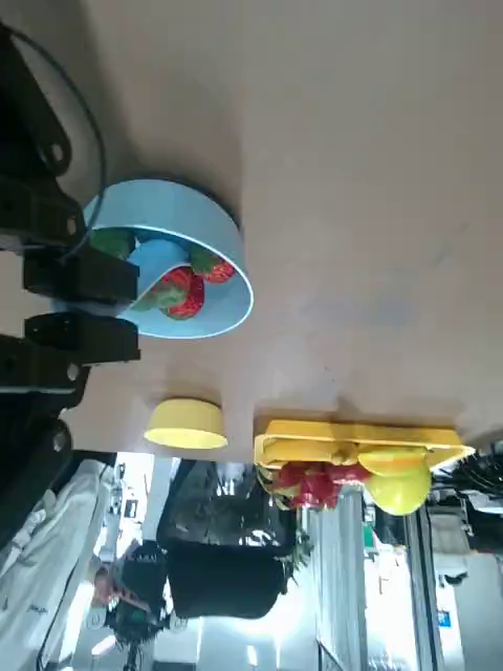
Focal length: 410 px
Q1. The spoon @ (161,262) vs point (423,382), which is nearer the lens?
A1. The spoon @ (161,262), by the look of it.

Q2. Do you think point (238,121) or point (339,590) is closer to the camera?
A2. point (238,121)

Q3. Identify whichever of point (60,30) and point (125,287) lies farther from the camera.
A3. Point (60,30) is further.

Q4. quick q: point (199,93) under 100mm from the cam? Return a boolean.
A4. false

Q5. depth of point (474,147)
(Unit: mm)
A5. It's about 198mm away.

